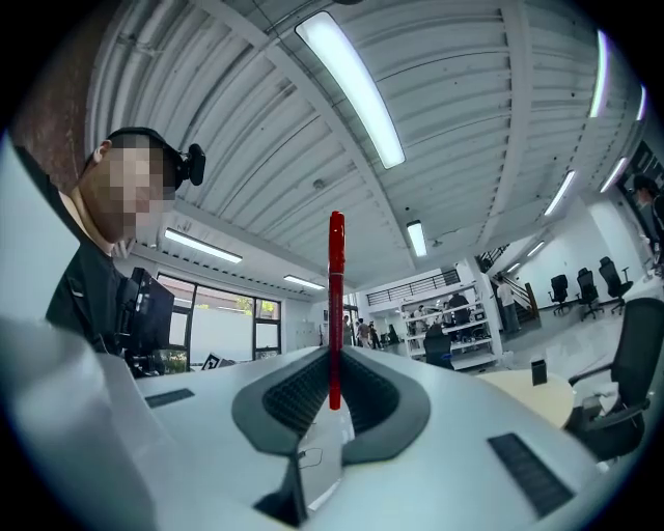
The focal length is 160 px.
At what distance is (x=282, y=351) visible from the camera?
431.7 centimetres

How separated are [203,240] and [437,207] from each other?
388.1 cm

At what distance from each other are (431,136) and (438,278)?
8083 millimetres

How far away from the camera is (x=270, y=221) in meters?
2.12

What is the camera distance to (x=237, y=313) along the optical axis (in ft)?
12.11

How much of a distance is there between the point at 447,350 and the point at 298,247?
9.945 ft

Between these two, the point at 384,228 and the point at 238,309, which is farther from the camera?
the point at 238,309

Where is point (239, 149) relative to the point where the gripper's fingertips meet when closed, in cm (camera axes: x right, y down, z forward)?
(-89.3, -118.8, 104.6)

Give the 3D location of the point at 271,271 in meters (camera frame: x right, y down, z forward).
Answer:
(-1.485, 0.065, 3.605)

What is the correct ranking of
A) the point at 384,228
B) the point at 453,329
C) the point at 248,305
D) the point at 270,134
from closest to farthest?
the point at 270,134 → the point at 384,228 → the point at 453,329 → the point at 248,305

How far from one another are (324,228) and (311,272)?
1.25 m

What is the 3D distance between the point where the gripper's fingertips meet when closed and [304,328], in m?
4.86

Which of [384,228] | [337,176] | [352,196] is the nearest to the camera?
[337,176]

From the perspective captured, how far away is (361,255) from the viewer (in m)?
3.31

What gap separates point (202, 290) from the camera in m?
3.11

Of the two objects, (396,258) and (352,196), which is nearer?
(352,196)

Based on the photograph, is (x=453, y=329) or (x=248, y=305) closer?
(x=453, y=329)

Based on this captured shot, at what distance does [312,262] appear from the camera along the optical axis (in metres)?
3.40

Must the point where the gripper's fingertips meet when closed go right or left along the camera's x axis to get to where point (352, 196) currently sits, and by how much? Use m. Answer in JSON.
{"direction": "right", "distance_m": 0.245}

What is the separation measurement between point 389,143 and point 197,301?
4427mm

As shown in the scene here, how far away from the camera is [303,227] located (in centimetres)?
232.8

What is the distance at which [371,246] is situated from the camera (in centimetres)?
299.9

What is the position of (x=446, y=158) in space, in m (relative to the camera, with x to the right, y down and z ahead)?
(1.312, -1.282, 1.359)

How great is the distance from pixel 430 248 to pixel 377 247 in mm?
1379

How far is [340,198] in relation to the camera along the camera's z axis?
189.0 centimetres

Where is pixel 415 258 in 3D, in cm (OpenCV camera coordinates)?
(208.6, -24.9, 371.7)

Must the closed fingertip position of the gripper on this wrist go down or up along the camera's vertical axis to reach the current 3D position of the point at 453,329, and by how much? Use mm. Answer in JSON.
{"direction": "down", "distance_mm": 1256}
